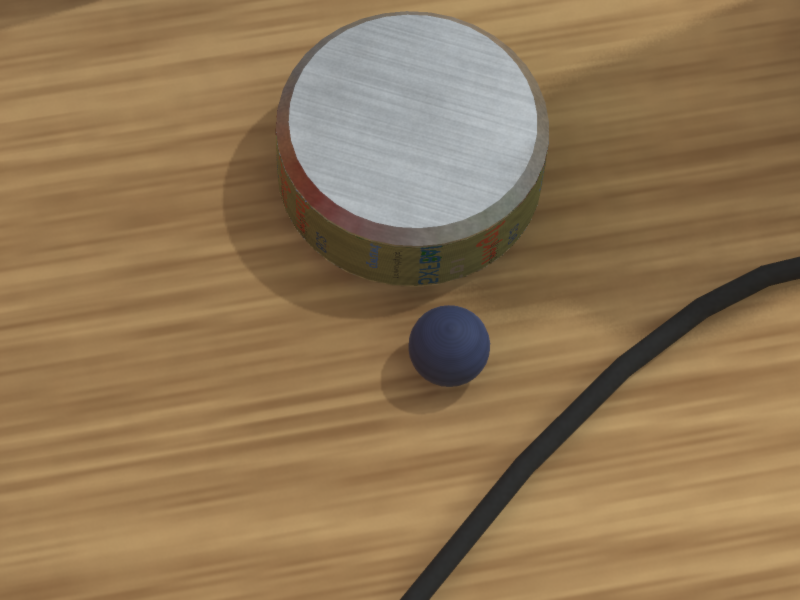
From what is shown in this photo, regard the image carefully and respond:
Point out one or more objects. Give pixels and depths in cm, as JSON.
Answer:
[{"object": "can", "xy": [411, 148], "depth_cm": 75.4}]

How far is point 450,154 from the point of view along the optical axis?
75.4 centimetres

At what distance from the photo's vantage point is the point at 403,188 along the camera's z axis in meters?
0.75

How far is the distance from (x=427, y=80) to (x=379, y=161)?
3.3 centimetres

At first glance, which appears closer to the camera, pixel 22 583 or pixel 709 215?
pixel 22 583

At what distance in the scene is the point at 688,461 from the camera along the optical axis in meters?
0.75

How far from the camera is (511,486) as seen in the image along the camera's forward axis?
73.5cm

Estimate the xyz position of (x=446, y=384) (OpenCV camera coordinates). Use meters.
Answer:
(0.014, 0.026, 0.744)

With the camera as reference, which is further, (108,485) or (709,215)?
(709,215)

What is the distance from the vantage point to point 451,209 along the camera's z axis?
0.74 metres

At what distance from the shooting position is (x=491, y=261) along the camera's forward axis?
2.528 feet

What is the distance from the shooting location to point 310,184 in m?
0.75

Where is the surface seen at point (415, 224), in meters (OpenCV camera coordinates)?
(0.005, -0.023, 0.742)

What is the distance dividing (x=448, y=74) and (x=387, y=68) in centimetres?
1.9

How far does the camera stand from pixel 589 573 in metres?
0.73

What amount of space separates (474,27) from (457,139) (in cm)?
4.3

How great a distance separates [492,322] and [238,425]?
0.09 meters
